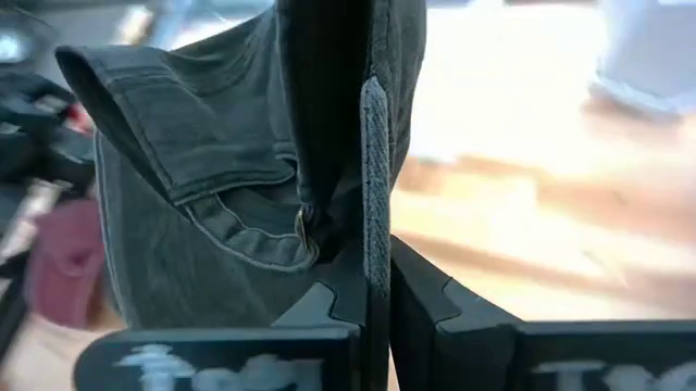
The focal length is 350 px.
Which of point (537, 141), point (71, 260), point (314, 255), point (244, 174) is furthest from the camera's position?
point (71, 260)

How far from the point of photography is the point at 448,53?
1.486ft

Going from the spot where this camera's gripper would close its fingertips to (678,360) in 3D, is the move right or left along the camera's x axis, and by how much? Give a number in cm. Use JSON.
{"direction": "right", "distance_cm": 2.3}

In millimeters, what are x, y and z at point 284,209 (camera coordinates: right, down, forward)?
(-30, 7, 171)

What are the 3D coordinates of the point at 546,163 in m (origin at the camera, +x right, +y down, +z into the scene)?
(0.205, -0.031, 0.361)

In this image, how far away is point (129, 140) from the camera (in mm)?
166

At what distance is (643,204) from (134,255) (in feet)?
1.30

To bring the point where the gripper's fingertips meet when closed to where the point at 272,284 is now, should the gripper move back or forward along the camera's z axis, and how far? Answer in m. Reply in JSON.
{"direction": "forward", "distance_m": 0.050}

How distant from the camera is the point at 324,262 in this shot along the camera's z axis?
0.14 m

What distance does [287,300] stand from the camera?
155mm

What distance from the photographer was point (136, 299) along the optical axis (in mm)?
174

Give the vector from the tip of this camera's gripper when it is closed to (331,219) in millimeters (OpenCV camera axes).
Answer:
(-16, -9, 25)

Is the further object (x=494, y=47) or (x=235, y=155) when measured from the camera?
(x=494, y=47)

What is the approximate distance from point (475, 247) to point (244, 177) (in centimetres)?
26.5

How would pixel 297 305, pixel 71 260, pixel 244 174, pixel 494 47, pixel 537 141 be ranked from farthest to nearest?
1. pixel 71 260
2. pixel 494 47
3. pixel 537 141
4. pixel 244 174
5. pixel 297 305

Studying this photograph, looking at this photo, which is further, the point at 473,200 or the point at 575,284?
the point at 473,200

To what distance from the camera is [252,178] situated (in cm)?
17.8

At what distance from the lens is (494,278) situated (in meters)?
0.34

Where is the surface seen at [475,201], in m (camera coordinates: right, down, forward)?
(0.137, 0.008, 0.375)

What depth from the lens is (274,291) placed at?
0.16m

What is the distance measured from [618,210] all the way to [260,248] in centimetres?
32.9

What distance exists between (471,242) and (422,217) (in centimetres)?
5.8

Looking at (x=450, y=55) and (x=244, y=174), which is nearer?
(x=244, y=174)

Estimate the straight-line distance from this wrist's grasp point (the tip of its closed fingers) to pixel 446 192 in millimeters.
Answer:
300

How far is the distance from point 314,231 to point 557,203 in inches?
11.76

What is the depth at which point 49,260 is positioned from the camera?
1.786 feet

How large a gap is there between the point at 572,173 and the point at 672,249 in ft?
0.33
